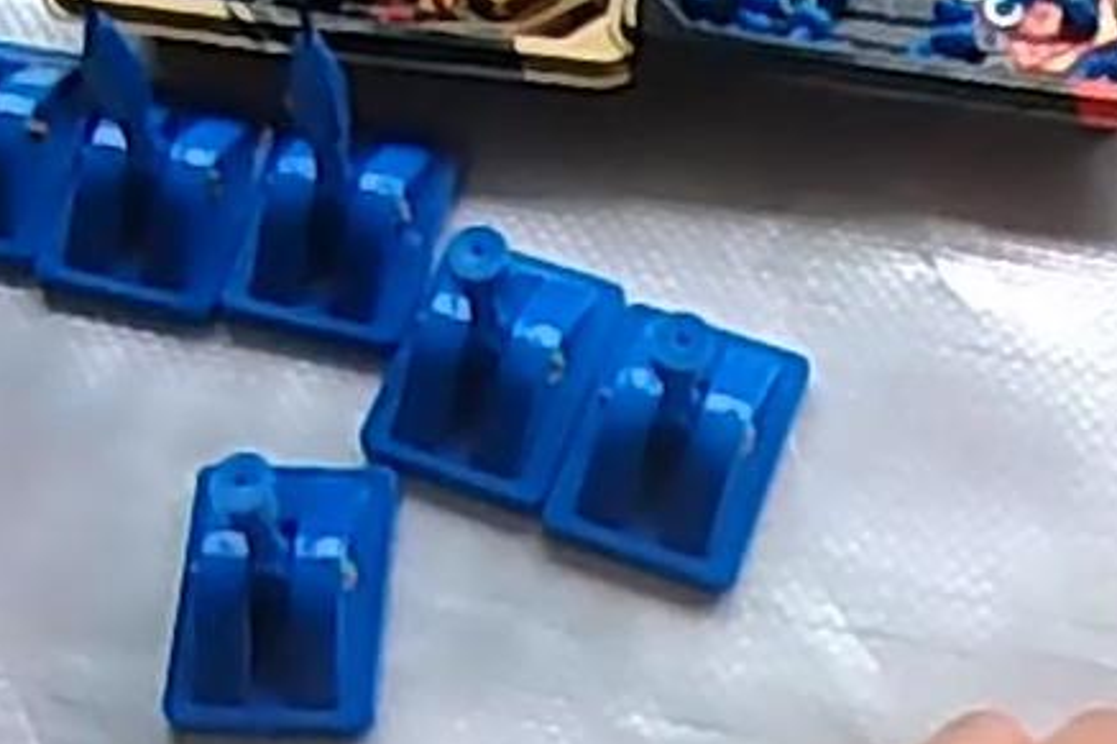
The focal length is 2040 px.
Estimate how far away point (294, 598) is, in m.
0.314
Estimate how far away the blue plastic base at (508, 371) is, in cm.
34.6
